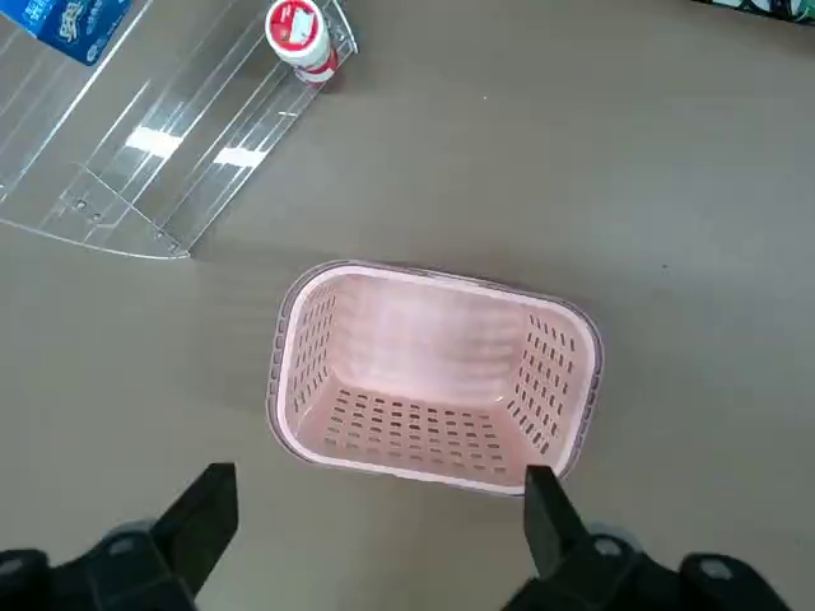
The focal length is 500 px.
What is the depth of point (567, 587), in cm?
8.1
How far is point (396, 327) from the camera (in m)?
0.615
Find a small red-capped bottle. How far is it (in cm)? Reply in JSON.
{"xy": [299, 31], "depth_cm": 44.5}
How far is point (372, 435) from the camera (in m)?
0.529
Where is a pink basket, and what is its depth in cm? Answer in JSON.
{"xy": [433, 383], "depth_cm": 62.9}
